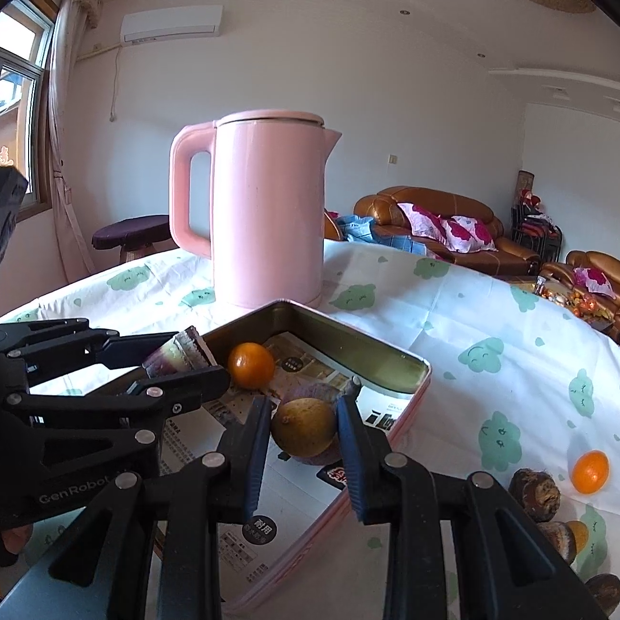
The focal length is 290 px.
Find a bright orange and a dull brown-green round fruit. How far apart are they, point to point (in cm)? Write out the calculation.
Bright orange: at (251, 362), depth ≈ 21.3 cm
Dull brown-green round fruit: at (304, 425), depth ≈ 10.6 cm
Offset in the image plane ≈ 4.0 cm
Depth offset = 21.3 - 10.6 = 10.7 cm
Total distance = √(offset in the image plane² + depth offset²) = √(4.0² + 10.7²) = 11.4 cm
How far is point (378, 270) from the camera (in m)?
0.380
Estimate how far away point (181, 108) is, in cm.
165.5
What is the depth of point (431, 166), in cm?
258.9
